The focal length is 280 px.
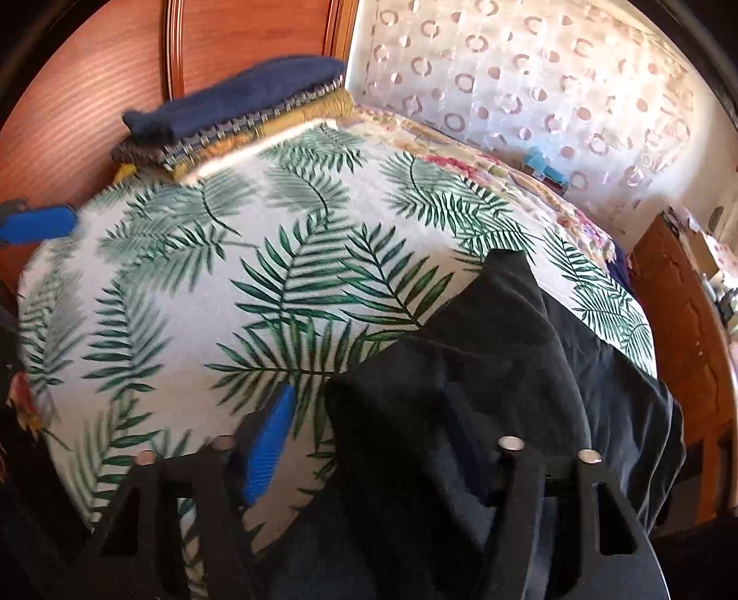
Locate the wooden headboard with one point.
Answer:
[92,93]

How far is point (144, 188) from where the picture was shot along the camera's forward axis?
0.239 meters

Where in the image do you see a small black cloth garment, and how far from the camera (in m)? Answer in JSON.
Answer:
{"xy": [508, 369], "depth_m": 0.158}

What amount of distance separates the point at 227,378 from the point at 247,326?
35 mm

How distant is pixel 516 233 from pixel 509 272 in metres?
0.093

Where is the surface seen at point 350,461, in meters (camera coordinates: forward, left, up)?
(0.131, 0.008, -0.074)

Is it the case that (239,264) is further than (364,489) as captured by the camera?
Yes

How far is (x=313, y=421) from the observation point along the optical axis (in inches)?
5.50

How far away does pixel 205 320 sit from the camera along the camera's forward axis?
16.0 centimetres

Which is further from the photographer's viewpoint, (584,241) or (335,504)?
(584,241)

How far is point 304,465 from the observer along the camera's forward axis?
0.413 feet

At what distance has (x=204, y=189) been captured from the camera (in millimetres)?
239

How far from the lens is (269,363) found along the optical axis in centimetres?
15.3

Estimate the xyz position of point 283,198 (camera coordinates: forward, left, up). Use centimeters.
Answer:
(24.0, 7.6, 10.7)

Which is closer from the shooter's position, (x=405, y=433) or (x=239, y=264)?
(x=405, y=433)

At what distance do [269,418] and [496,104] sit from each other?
6.641ft

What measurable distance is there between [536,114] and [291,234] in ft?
6.272

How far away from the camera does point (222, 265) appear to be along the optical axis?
0.186 m

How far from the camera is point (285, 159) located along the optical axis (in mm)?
286
